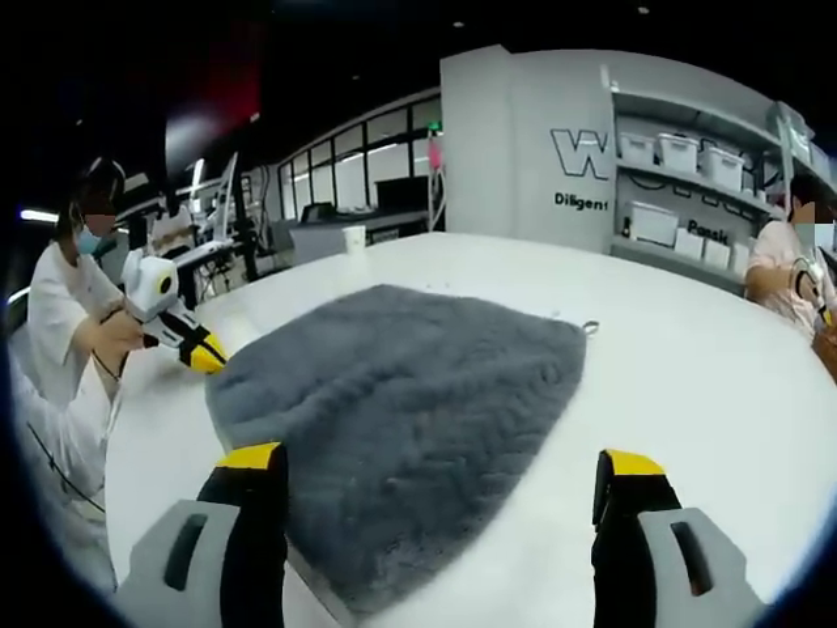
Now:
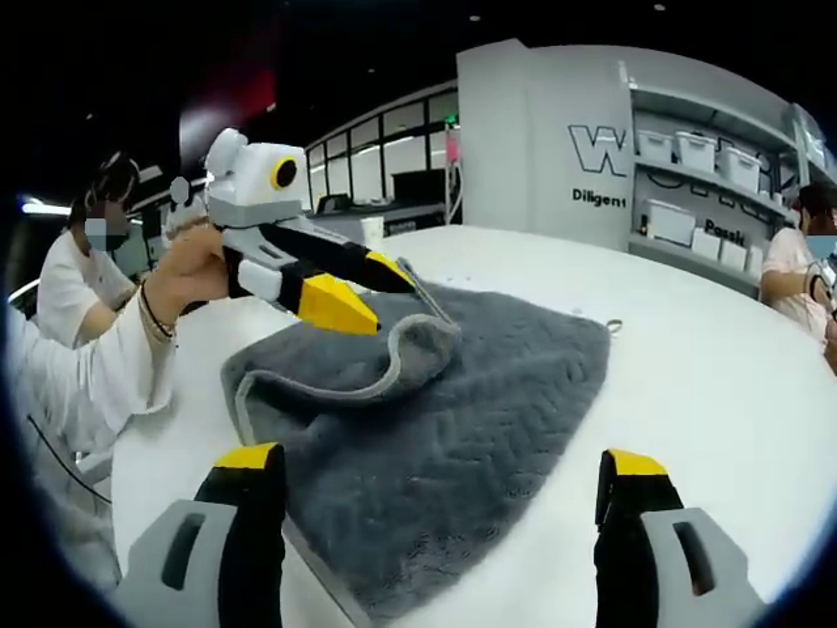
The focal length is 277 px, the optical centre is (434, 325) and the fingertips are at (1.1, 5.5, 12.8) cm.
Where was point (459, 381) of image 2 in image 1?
[435, 385]
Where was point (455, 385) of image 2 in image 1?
[431, 389]
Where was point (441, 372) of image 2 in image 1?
[417, 376]
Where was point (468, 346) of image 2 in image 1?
[444, 350]
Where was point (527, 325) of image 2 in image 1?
[503, 329]
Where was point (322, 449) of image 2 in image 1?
[301, 450]
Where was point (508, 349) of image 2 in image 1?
[483, 353]
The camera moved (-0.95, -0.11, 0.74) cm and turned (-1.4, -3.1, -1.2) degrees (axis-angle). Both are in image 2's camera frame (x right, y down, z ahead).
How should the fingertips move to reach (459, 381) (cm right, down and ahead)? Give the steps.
Same point in image 1: (435, 385)
Lens distortion: too large to triangulate
Depth: about 22.6 cm
Right of the camera = (x - centre x) * depth / focal length = (459 - 434) * 22.6 / 277 = 2.0 cm
Down from the camera = (y - centre y) * depth / focal length = (381 - 325) * 22.6 / 277 = 4.6 cm
From the fingertips = (right, down, depth) - fingertips = (2.0, 4.6, 22.6) - (1.1, 5.5, 12.8) = (0.9, -0.9, 9.8) cm
If I closed now, would that point be between the fingertips? no
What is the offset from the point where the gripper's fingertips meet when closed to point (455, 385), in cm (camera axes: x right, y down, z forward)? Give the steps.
Same point in image 1: (431, 389)
Lens distortion: too large to triangulate
Depth: about 22.3 cm
Right of the camera = (x - centre x) * depth / focal length = (455 - 434) * 22.3 / 277 = 1.7 cm
Down from the camera = (y - centre y) * depth / focal length = (385 - 325) * 22.3 / 277 = 4.8 cm
From the fingertips = (right, down, depth) - fingertips = (1.7, 4.8, 22.3) - (1.1, 5.5, 12.8) = (0.6, -0.7, 9.5) cm
If I closed now, would that point be between the fingertips? no
